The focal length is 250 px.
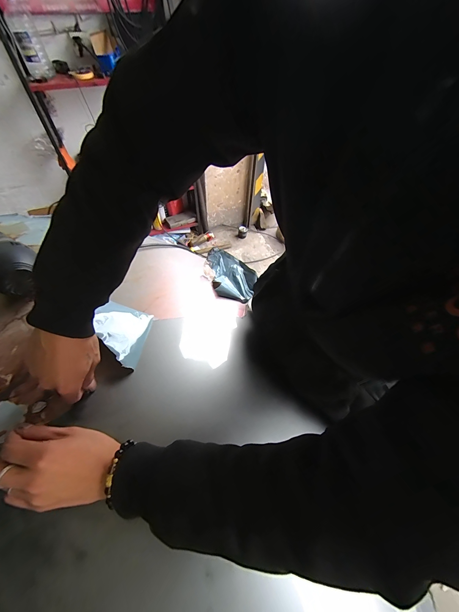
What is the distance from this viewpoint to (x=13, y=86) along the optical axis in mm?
1135

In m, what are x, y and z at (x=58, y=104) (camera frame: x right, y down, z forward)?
(-0.840, -0.989, 1.226)

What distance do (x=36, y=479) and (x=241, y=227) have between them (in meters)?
2.081

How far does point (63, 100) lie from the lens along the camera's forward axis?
121.8 centimetres

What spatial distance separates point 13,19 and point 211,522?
1.661 metres

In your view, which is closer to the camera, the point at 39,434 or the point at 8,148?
the point at 39,434

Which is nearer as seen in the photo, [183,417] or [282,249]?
[183,417]

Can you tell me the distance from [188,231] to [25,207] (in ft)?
3.410

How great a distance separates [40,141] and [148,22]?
0.783 m

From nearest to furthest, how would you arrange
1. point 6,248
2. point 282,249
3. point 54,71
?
point 6,248
point 54,71
point 282,249

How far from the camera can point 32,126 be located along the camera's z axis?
1.269 m

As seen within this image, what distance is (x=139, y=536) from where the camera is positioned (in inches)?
11.39

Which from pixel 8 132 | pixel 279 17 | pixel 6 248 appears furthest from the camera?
pixel 8 132

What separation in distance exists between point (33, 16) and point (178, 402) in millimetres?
1553

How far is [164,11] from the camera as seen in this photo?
1.174 m

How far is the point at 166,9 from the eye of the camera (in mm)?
1179

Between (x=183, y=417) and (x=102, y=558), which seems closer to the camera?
(x=102, y=558)

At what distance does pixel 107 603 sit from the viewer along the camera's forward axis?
0.249 meters

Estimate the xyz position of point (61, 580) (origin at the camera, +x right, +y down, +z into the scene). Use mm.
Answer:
(-167, 273, 248)

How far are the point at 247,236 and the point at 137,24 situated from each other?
4.412 feet

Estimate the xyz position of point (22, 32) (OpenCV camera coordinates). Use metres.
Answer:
(-0.802, -1.062, 0.969)

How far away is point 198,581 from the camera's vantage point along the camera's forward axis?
0.892ft

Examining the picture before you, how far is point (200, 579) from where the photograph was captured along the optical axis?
10.73 inches
